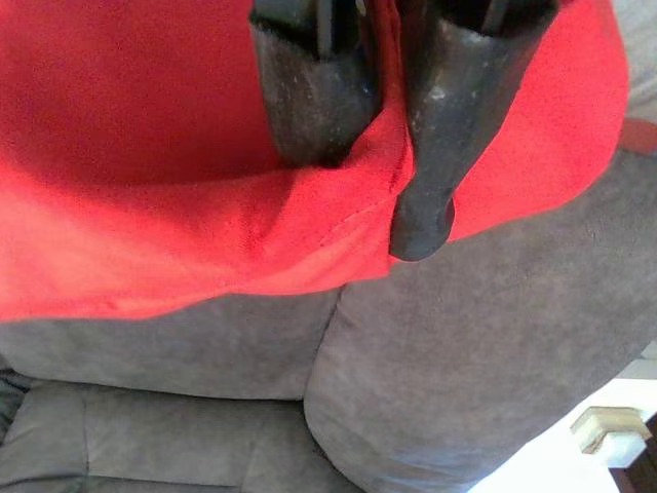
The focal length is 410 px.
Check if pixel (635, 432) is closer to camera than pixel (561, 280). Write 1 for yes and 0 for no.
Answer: 0
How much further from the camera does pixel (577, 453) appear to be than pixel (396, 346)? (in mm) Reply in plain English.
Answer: Roughly 497 millimeters.
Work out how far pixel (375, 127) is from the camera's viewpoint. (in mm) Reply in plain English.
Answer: The camera is 58 millimeters from pixel (375, 127).
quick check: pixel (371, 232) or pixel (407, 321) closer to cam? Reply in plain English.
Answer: Pretty sure it's pixel (371, 232).
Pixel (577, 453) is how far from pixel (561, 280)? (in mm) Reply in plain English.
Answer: That's roughly 832 millimeters.
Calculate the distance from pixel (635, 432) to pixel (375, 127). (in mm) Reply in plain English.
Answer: It's about 1042 millimeters.
